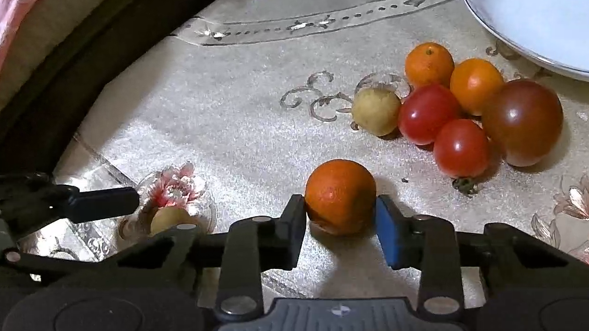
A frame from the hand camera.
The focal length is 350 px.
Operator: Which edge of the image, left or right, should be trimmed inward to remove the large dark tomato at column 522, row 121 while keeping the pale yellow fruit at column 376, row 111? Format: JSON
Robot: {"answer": "right"}
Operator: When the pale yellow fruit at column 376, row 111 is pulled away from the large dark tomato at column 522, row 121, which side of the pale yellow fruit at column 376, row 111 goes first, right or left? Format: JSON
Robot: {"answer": "left"}
